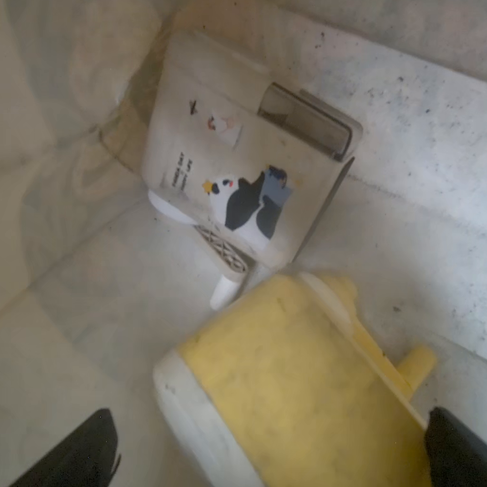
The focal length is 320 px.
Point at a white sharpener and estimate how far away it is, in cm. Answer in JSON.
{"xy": [242, 160], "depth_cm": 12.7}
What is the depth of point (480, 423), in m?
0.138
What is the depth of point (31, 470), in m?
0.070
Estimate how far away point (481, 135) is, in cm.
13.2
